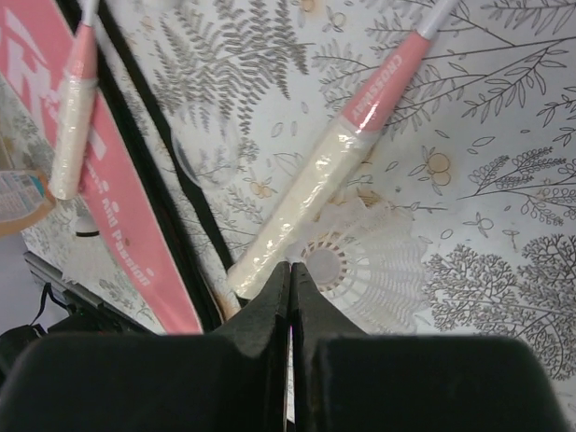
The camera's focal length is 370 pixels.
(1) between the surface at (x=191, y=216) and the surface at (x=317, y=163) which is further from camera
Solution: the surface at (x=191, y=216)
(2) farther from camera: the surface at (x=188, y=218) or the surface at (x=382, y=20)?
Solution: the surface at (x=188, y=218)
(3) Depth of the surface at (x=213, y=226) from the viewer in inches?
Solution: approx. 12.1 inches
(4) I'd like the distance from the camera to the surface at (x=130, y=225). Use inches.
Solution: approx. 14.5 inches
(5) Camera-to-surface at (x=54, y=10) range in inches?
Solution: approx. 12.4 inches
